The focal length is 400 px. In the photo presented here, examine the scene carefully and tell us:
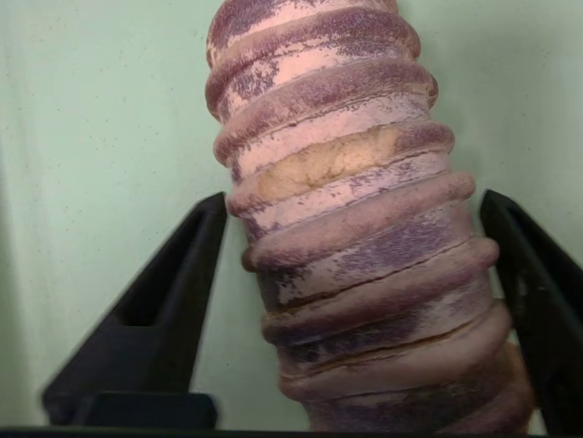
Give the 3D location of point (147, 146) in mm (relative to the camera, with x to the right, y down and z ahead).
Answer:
(-51, -26, 144)

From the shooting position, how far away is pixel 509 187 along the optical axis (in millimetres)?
129

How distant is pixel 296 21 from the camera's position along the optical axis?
0.101 meters

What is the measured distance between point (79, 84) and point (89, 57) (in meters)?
0.010

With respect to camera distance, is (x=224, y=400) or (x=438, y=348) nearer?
(x=438, y=348)

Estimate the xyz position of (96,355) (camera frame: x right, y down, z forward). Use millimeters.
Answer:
(-33, 23, 69)

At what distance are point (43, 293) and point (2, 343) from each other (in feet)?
0.072

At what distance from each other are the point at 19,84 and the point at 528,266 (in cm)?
17.6

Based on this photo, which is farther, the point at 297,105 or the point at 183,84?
the point at 183,84

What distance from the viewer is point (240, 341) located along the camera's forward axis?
136 millimetres

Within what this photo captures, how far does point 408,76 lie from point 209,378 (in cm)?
11.4

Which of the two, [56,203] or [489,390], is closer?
[489,390]

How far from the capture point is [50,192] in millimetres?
147

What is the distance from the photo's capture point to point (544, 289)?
0.078 meters

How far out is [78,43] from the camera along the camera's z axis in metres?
0.149

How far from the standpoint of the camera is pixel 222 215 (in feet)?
0.365

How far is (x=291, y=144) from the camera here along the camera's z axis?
98mm

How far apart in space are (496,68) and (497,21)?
0.66 inches

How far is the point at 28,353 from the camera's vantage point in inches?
5.68

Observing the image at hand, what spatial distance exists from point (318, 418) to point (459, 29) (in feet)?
0.434

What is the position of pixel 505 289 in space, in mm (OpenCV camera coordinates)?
(54, 18, 97)
